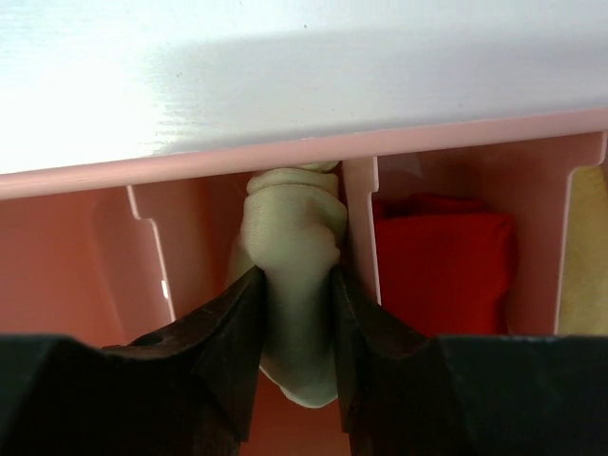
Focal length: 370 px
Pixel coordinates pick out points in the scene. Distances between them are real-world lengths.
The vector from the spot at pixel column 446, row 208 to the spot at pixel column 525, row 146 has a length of 3.3 cm.
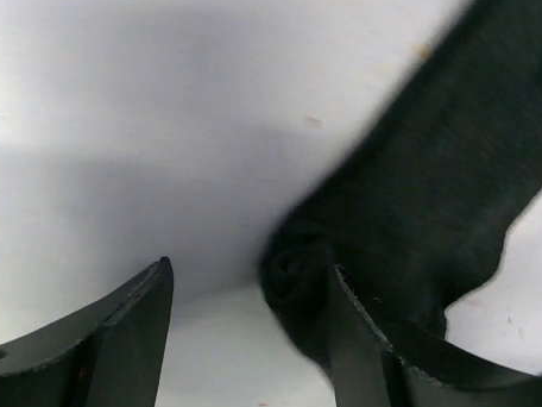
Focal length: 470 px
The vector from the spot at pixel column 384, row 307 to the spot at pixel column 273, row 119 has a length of 6.9 cm.
